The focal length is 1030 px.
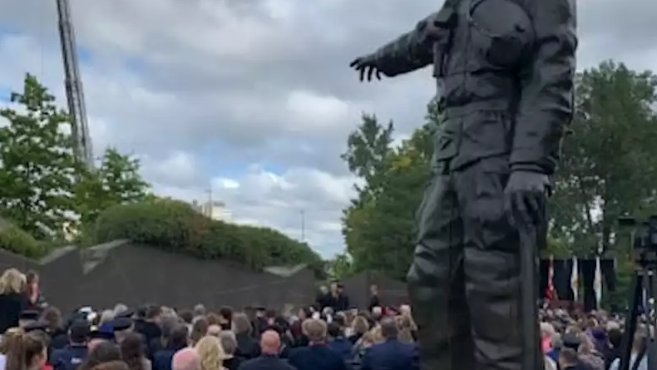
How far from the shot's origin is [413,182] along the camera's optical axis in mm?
45973

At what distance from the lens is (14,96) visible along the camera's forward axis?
3259 centimetres

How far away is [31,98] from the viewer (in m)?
32.1

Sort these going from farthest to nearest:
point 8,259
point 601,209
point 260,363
point 601,209 → point 8,259 → point 260,363

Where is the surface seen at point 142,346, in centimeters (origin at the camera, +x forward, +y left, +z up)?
(714, 128, -111)

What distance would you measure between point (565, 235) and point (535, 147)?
54061mm

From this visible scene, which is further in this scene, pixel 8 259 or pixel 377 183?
pixel 377 183

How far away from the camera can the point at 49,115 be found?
106ft

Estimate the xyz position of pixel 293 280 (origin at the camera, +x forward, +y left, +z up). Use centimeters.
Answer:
(3235, 111, -299)

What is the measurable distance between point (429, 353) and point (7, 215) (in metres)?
27.8

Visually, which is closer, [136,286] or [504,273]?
[504,273]

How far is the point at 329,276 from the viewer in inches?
1573

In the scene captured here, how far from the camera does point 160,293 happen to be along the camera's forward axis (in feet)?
86.6

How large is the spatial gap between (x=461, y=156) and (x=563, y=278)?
89.5 feet

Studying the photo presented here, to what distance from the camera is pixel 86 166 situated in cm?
3550

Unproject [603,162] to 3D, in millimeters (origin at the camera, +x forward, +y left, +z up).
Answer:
(56402, -14957, 1230)

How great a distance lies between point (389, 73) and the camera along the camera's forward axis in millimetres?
5257

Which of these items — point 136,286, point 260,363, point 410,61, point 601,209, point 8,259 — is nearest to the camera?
point 410,61

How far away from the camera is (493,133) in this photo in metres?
4.46

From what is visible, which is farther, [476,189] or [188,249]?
[188,249]

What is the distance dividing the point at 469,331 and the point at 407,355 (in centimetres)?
427

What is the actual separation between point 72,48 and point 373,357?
51.7 m

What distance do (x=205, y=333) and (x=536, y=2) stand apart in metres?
5.00
